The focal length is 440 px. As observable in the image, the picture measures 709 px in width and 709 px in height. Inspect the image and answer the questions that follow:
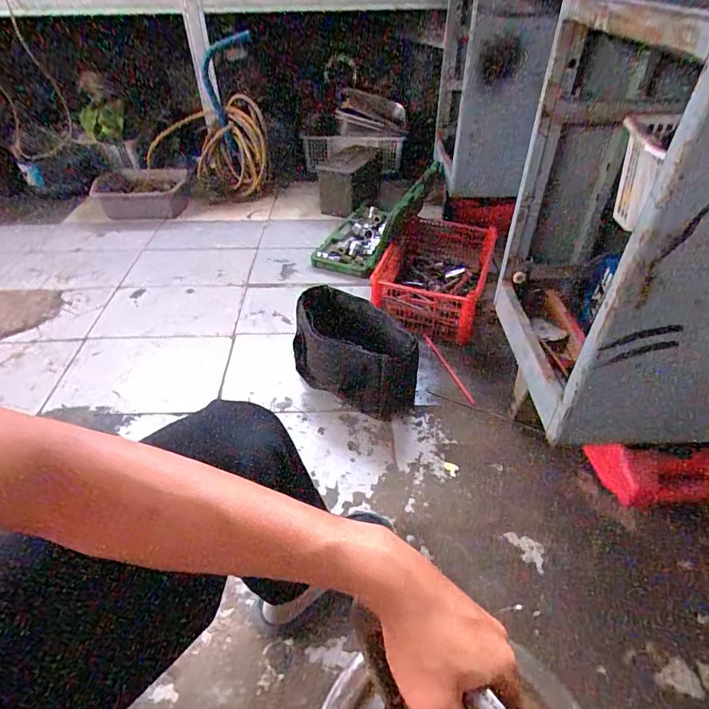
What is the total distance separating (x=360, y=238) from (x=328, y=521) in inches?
50.94

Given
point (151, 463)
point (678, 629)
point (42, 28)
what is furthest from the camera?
point (42, 28)

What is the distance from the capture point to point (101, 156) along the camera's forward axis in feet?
5.515

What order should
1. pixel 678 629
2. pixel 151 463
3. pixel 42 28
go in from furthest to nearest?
1. pixel 42 28
2. pixel 678 629
3. pixel 151 463

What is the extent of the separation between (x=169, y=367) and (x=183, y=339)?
0.090 metres

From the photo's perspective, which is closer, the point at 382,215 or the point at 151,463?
the point at 151,463

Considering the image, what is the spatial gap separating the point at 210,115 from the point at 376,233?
0.765 m

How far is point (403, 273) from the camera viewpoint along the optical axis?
1.482 meters

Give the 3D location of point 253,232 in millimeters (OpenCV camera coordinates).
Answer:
(-360, -435, 1581)

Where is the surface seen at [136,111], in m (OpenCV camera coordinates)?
(-0.819, -0.913, 1.669)

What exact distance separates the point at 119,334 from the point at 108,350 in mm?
60

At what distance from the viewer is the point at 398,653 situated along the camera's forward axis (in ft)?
0.851

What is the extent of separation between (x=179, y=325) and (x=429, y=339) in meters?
0.686

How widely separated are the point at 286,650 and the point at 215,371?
0.661 meters

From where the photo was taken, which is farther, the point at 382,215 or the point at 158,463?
the point at 382,215

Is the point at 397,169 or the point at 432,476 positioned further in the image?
the point at 397,169

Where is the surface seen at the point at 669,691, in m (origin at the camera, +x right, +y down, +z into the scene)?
(0.456, 0.488, 0.644)

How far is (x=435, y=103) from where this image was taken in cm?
113.3

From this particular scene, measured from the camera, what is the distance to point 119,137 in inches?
66.54

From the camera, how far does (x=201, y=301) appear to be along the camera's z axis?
4.272 ft

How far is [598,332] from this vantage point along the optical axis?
23.04 inches

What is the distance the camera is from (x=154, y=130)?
1.699 meters

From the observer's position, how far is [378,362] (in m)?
0.987
